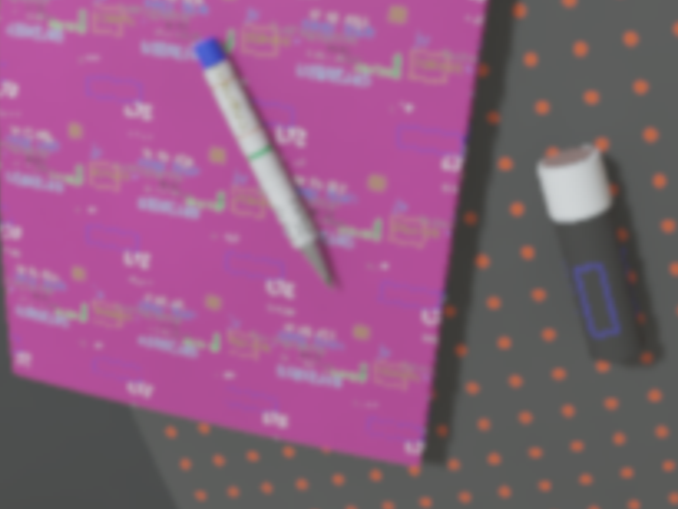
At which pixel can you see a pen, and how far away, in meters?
(259,153), 0.279 meters

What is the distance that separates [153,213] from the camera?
30.5cm

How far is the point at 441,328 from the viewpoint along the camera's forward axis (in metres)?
0.31

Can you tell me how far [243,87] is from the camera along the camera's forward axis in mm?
280

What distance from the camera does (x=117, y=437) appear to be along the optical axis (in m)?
0.37

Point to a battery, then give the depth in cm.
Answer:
(593,252), 26.8 cm

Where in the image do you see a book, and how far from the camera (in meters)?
(322, 21), 0.266 meters
